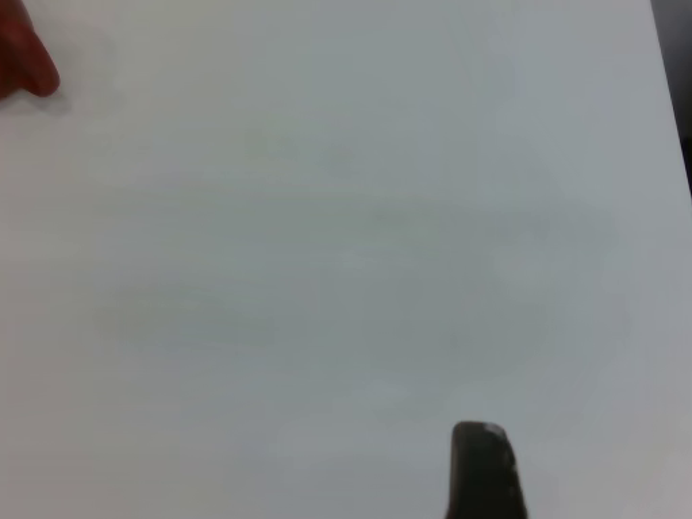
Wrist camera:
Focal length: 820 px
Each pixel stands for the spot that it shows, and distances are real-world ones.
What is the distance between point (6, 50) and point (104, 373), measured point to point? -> 0.221 meters
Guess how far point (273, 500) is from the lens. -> 0.451 meters
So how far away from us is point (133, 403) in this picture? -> 0.475 meters
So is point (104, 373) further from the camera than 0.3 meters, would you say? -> Yes
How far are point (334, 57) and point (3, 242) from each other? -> 0.264 meters
